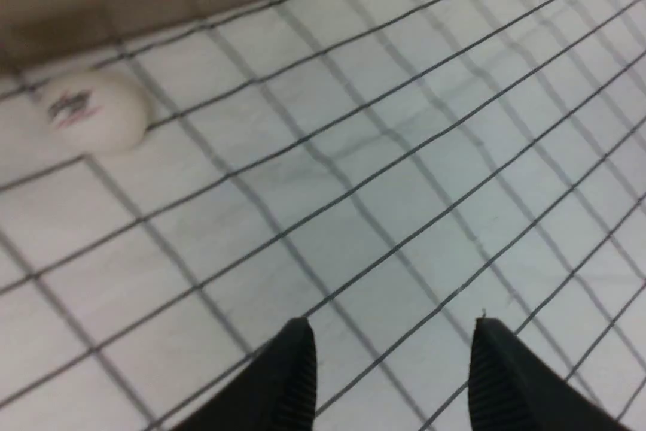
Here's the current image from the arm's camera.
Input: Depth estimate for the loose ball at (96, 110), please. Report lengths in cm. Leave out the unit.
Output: 21.7
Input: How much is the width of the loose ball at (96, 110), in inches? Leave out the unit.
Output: 1.4
